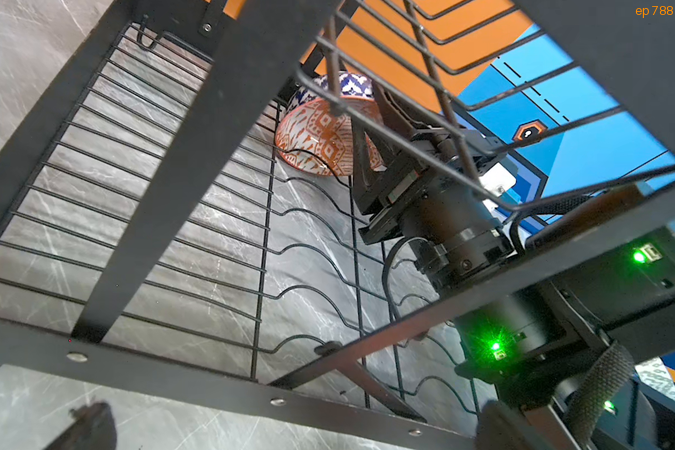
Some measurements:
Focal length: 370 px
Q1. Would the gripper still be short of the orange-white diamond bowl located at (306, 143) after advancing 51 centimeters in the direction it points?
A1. No.

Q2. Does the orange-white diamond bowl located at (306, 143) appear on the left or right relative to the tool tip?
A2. Right.

